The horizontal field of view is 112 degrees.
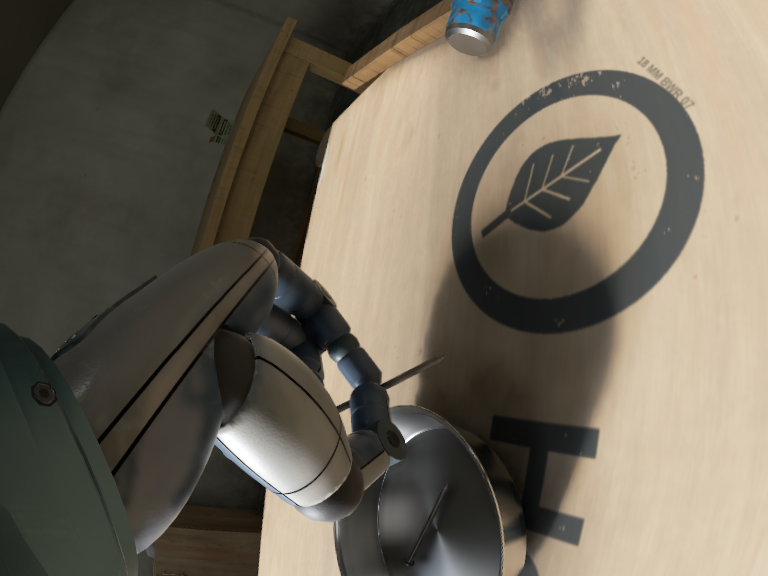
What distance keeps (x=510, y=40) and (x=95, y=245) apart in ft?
9.513

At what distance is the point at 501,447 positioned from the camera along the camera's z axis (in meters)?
0.194

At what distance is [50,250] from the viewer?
6.694 feet

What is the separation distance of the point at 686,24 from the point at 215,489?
10.460 ft

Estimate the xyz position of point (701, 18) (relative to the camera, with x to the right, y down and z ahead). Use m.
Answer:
(0.170, -0.144, 0.126)

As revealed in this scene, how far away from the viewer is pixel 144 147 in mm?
2475

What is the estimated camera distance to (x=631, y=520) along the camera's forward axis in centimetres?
12.2

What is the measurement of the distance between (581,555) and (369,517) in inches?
6.09

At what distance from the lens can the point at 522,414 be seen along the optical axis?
18.9 centimetres

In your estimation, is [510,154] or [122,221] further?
[122,221]

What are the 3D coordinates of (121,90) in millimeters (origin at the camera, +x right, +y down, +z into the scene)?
(-2091, -1573, 2372)

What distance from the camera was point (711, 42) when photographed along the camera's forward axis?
122mm

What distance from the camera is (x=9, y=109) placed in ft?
5.995

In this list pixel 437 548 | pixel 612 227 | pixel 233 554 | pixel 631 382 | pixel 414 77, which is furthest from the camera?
pixel 233 554

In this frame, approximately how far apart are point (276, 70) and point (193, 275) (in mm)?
1786

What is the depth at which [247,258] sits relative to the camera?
106 millimetres

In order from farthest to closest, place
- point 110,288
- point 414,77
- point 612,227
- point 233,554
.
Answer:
point 110,288 > point 233,554 > point 414,77 > point 612,227

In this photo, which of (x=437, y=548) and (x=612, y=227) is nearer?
(x=612, y=227)

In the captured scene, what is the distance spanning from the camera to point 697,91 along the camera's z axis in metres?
0.132

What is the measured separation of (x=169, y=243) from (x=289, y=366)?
9.554 ft

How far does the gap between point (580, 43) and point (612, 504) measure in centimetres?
26.5

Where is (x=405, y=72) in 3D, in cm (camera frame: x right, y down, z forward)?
(2.6, -25.6, 41.9)
